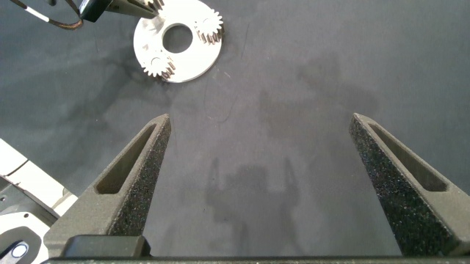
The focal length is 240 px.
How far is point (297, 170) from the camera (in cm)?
34.1
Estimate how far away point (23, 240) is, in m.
0.380
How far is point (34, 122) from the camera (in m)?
0.372
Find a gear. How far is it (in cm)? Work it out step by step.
Pixel: (209, 26)
Endpoints: (206, 14), (215, 42)
Apparent span = √((215 − 206)² + (42 − 14)²) = 29 px
True span ≈ 4.5 cm
Distance from the camera = focal length × true span / apparent span = 240 × 4.5 / 29 = 37.2 cm
